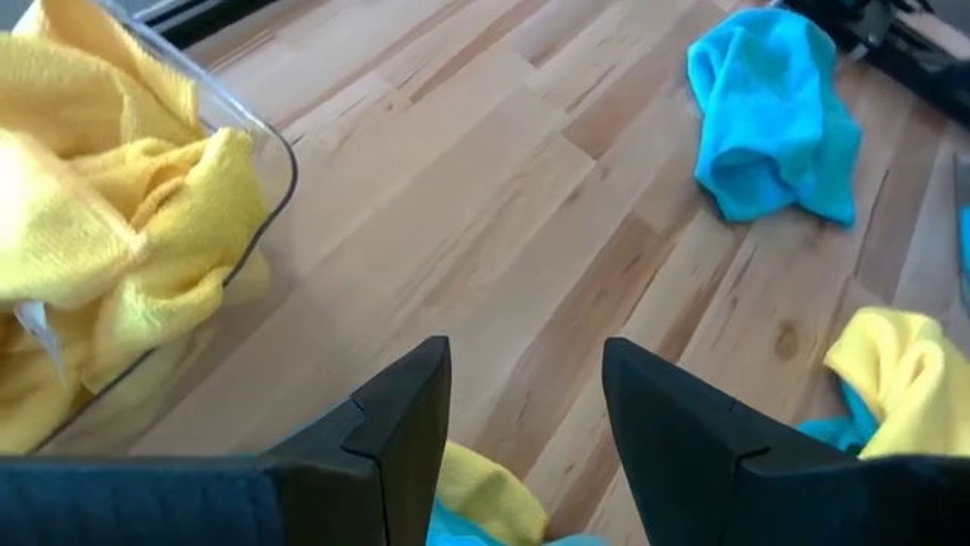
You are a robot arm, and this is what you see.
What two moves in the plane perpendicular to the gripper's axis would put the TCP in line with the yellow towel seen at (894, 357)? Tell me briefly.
Shift 0.264 m to the right and 0.108 m down.
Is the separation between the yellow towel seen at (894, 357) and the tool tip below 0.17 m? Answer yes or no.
no
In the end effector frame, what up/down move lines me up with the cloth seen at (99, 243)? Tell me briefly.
Approximately 0.007 m up.
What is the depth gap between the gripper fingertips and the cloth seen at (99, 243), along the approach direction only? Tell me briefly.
The cloth seen at (99, 243) is 0.070 m ahead.
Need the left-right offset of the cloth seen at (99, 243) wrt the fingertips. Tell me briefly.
Approximately 0.150 m to the left.
